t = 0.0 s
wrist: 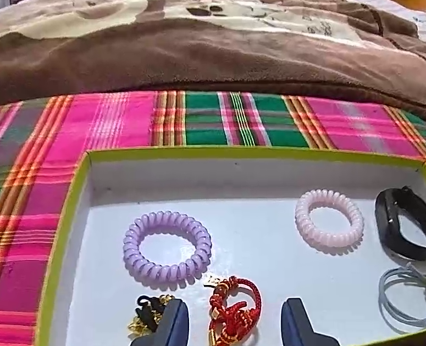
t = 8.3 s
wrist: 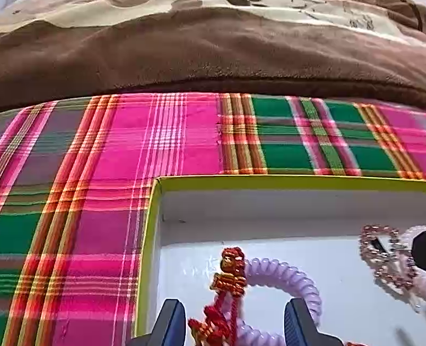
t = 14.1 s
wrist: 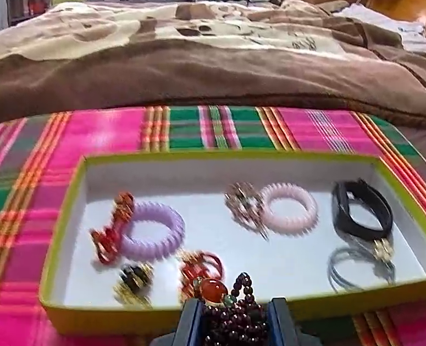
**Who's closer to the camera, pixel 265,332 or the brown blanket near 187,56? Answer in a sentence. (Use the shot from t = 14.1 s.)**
For pixel 265,332 versus the brown blanket near 187,56, closer to the camera is pixel 265,332.

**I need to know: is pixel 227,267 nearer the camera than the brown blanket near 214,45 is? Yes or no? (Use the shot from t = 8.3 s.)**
Yes.

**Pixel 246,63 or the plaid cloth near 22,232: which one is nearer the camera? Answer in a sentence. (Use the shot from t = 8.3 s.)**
Out of pixel 246,63 and the plaid cloth near 22,232, closest to the camera is the plaid cloth near 22,232.

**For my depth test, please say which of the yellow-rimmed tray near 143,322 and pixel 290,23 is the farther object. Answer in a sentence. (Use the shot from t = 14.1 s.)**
From the camera's viewpoint, the farther of the yellow-rimmed tray near 143,322 and pixel 290,23 is pixel 290,23.

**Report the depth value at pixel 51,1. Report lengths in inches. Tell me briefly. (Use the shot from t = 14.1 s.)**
The camera sees pixel 51,1 at a depth of 84.3 inches.

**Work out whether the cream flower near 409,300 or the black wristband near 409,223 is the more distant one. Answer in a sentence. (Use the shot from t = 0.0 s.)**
For the cream flower near 409,300 versus the black wristband near 409,223, the deeper object is the black wristband.

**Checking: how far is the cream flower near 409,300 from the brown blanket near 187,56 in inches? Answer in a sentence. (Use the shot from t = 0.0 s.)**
The straight-line distance between the cream flower near 409,300 and the brown blanket near 187,56 is 24.2 inches.

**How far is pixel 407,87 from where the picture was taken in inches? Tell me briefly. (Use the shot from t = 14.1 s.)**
The camera sees pixel 407,87 at a depth of 32.5 inches.

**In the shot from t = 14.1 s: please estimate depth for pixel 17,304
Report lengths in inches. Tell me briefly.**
The camera is separated from pixel 17,304 by 7.4 inches.

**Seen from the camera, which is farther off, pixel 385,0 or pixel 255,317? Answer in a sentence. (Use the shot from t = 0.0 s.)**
Between pixel 385,0 and pixel 255,317, the object deeper in the scene is pixel 385,0.

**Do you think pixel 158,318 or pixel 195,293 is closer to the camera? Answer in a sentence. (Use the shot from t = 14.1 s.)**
Between pixel 195,293 and pixel 158,318, the nearer to the camera turns out to be pixel 158,318.

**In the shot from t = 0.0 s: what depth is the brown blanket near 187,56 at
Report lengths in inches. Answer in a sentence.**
The estimated depth of the brown blanket near 187,56 from the camera is 26.4 inches.

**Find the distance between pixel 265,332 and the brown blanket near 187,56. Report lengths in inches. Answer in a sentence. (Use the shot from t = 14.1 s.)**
The 3D distance between pixel 265,332 and the brown blanket near 187,56 comes to 31.4 inches.

